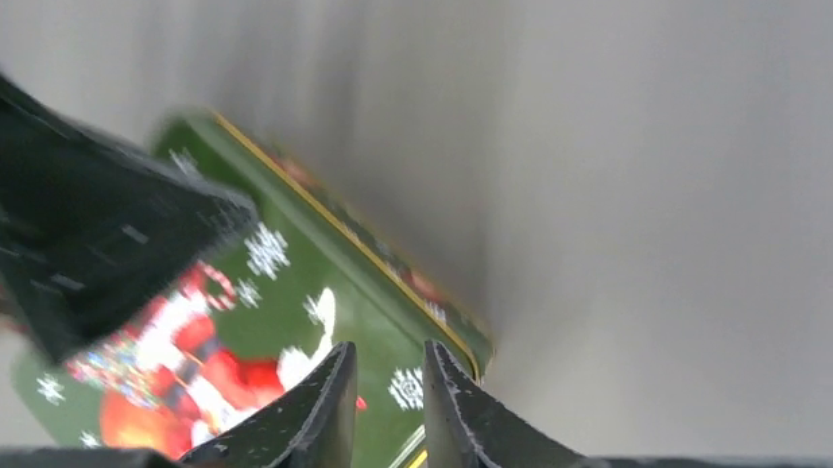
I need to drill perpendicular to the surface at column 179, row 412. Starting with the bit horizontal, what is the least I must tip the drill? 88 deg
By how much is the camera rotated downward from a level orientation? 75 deg
